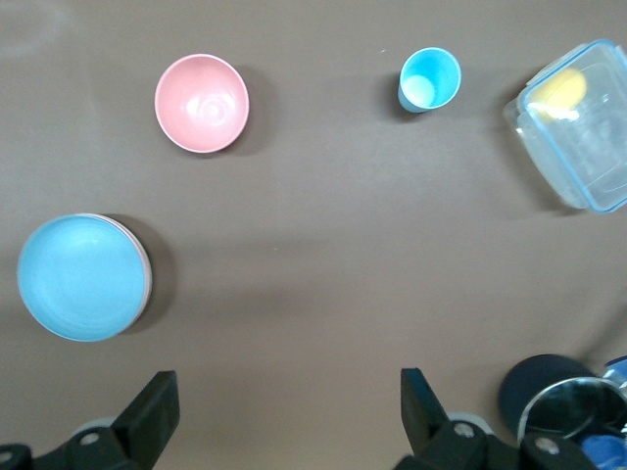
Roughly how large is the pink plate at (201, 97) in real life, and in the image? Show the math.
Real size ~ 13.9 cm
Edges: (201, 54), (201, 152)
Size in the image = 152 - 54 = 98 px
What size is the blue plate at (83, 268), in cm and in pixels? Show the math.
Real size ~ 20.1 cm
Edges: (18, 278), (150, 278)
Size in the image = 150 - 18 = 132 px
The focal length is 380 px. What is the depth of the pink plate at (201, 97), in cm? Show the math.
Depth = focal length * real size / size in the image = 380 * 13.9 / 98 = 53.9 cm
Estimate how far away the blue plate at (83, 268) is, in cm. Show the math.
Depth = focal length * real size / size in the image = 380 * 20.1 / 132 = 57.9 cm
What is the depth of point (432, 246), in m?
0.589
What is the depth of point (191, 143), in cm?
57.8
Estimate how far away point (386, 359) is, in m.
0.608
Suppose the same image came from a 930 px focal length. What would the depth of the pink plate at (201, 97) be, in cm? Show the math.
Depth = focal length * real size / size in the image = 930 * 13.9 / 98 = 131.9 cm
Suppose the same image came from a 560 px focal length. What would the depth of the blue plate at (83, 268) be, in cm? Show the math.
Depth = focal length * real size / size in the image = 560 * 20.1 / 132 = 85.3 cm
